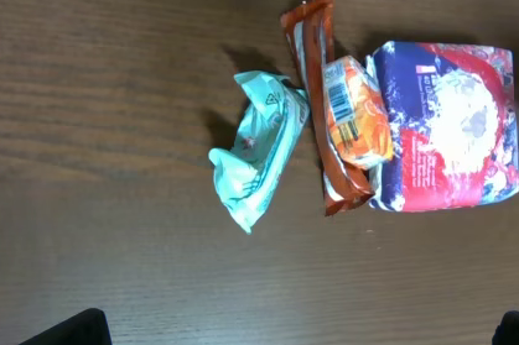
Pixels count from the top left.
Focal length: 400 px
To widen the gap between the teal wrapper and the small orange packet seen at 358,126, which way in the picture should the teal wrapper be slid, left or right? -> left
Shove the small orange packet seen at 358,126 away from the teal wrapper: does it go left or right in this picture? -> right
